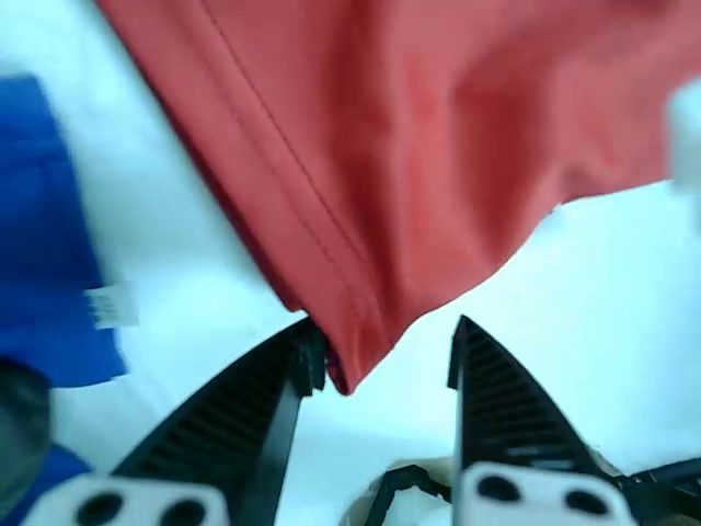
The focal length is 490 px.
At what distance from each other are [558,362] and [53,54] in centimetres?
17.8

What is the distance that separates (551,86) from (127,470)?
122mm

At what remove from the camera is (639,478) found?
0.723ft

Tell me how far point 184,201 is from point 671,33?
0.424ft

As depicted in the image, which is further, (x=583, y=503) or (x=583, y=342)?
(x=583, y=342)

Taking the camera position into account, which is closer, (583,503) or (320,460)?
(583,503)

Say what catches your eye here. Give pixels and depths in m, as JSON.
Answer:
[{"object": "blue shirt", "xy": [44, 240], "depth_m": 0.122}, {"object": "red shirt", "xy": [438, 133], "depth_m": 0.128}]

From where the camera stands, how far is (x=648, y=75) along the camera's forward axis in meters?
0.12

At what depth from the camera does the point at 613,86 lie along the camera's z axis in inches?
4.92

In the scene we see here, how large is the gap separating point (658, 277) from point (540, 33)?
0.301 feet

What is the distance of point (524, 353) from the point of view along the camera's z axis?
176 mm

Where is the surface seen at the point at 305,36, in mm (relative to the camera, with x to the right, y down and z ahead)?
(-10, -52, 114)

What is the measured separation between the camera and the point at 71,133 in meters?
0.12

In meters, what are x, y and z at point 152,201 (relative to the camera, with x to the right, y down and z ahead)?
(-0.053, -0.016, 0.132)

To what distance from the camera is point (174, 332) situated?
0.16 meters

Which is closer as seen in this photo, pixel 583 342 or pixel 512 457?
pixel 512 457

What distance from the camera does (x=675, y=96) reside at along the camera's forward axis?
12.9 centimetres

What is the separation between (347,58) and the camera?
0.381 ft
